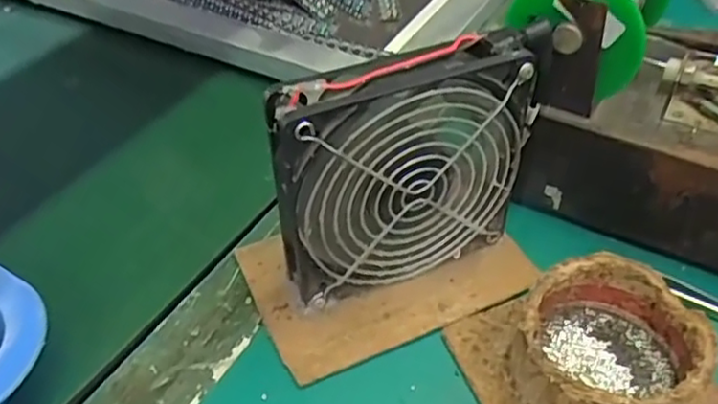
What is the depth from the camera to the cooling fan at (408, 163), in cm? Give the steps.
Edge pixels: (268, 134), (551, 59)
Physical span parallel to the image plane ≈ 14.1 cm
Span in the image = √((551 - 268)² + (134 - 59)²) = 293 px
Focal length ≈ 660 px
Distance from the camera = focal length · physical span / span in the image = 660 · 14.1 / 293 = 31.8 cm
